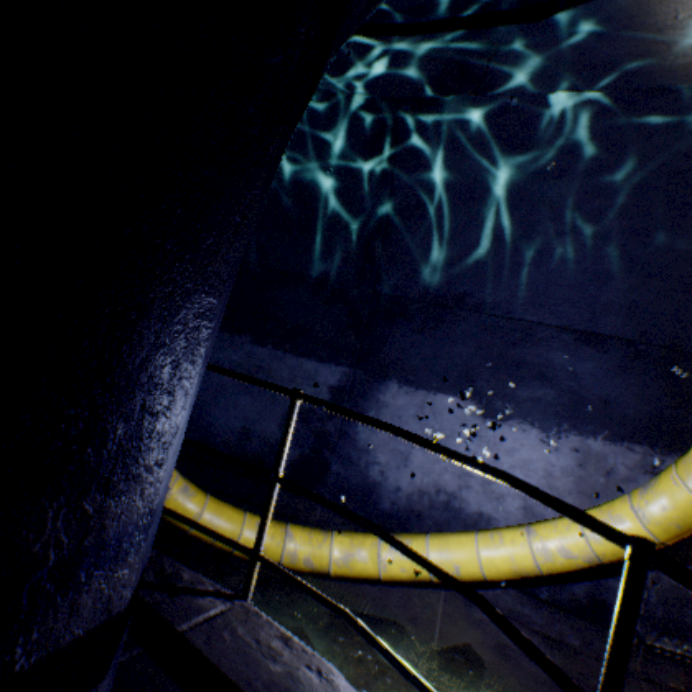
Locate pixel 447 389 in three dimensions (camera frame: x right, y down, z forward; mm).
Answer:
(1073, 447, 5838)

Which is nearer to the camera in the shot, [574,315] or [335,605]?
[335,605]

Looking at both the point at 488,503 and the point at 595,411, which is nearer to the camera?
the point at 595,411

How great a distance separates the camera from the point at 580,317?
5179 millimetres

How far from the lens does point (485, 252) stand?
5457 millimetres

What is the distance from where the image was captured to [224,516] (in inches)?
205

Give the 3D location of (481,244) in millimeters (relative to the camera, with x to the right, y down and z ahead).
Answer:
(1374, -1052, 5436)

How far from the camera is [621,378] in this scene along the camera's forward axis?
508cm

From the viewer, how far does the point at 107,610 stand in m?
1.01

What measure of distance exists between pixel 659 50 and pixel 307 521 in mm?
5360

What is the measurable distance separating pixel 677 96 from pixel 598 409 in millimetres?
2722

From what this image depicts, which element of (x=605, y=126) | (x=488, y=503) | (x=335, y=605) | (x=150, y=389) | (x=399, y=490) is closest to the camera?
(x=150, y=389)

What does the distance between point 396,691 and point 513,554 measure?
152 centimetres

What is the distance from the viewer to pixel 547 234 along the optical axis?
5.07m

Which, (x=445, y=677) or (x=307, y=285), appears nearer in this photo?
(x=445, y=677)

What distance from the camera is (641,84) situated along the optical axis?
3.57 meters

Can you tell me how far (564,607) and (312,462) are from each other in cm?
284

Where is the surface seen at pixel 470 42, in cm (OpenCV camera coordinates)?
(83, -205, 346)

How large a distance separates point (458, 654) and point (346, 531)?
1.40m

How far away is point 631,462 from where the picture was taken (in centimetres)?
505

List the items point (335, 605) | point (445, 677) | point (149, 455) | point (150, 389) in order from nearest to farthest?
point (150, 389), point (149, 455), point (335, 605), point (445, 677)

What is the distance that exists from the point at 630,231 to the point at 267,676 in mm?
4335

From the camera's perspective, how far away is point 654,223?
4554mm
